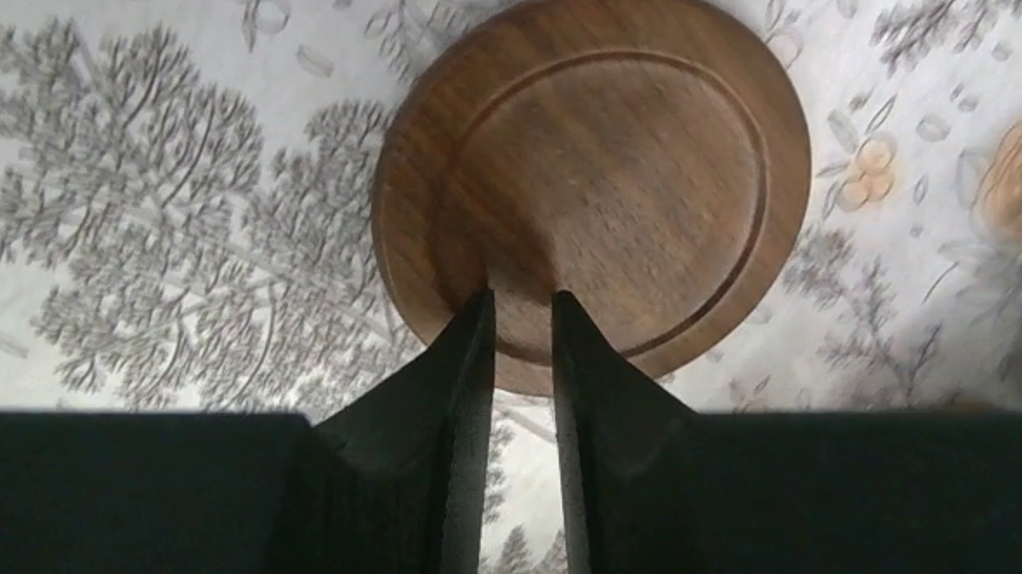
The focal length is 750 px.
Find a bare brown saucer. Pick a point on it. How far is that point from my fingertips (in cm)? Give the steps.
Where the fingertips would meet: at (523, 298), depth ≈ 14.9 cm
Bare brown saucer: at (594, 169), depth ≈ 14.5 cm
Forward = object depth − fingertip depth = 14.5 − 14.9 = -0.4 cm
Right of the fingertips ≈ 1.4 cm
Down from the fingertips ≈ -2.5 cm
Distance = √(forward² + right² + down²) = √((-0.4)² + 1.4² + (-2.5)²) = 2.9 cm
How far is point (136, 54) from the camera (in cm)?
12.3
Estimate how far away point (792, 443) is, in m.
0.034
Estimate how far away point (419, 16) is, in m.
0.131
